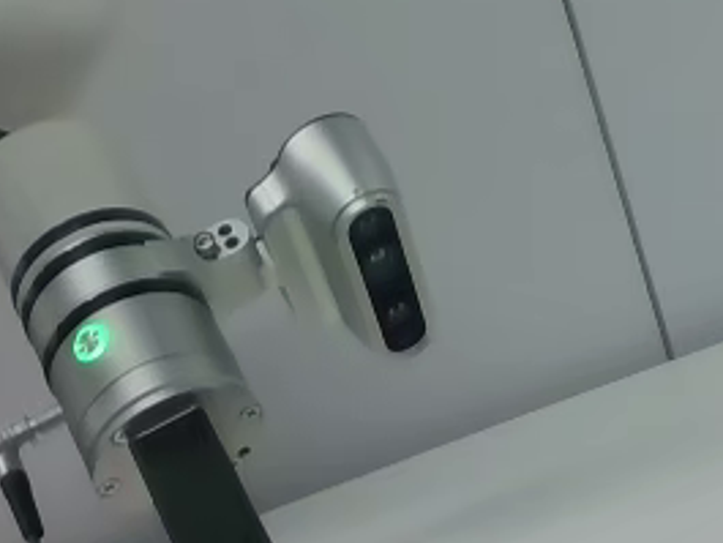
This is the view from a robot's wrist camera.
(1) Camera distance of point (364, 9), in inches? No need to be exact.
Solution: approximately 34 in
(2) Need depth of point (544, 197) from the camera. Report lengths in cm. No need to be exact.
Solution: approximately 90 cm
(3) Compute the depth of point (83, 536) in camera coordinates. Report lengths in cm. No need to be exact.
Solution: approximately 88 cm
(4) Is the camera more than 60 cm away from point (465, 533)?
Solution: yes
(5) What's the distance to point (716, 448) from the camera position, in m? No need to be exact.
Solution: approximately 0.75 m
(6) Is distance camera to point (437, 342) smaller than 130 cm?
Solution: yes
